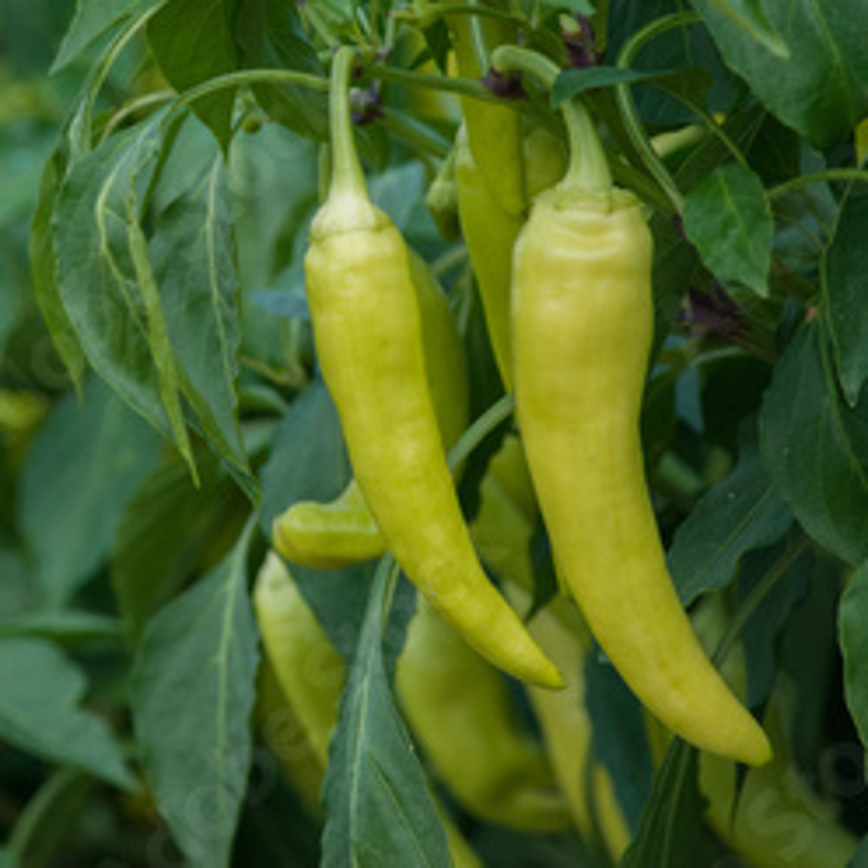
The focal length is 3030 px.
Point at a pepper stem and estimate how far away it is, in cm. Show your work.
Pixel: (341, 127)
Endpoints: (341, 47), (348, 194)
Span in pixels = √((348 − 341)² + (194 − 47)²) = 147 px
True span ≈ 3.5 cm
Distance = focal length × true span / span in pixels = 3030 × 3.5 / 147 = 72.1 cm
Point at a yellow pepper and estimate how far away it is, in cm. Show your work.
Pixel: (603, 446)
Endpoints: (568, 110), (687, 740)
Span in pixels = √((687 − 568)² + (740 − 110)²) = 641 px
True span ≈ 15.3 cm
Distance = focal length × true span / span in pixels = 3030 × 15.3 / 641 = 72.3 cm
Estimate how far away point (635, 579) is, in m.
0.732
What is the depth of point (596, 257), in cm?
71.0
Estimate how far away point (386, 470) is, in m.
0.729
